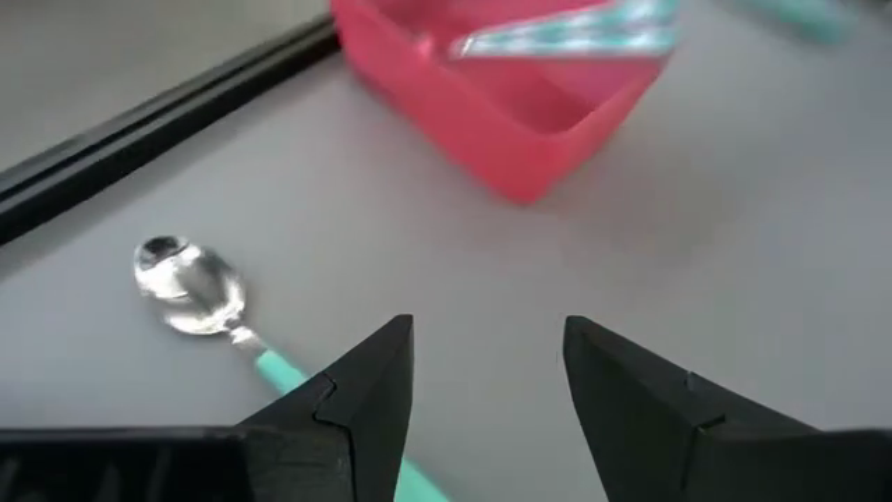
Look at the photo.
Along the approach direction, how far is the teal spoon at (225, 310) past the fingertips?
=> Looks like 0.094 m.
Does the end effector have to travel left to line up with the teal spoon at (225, 310)?
=> Yes.
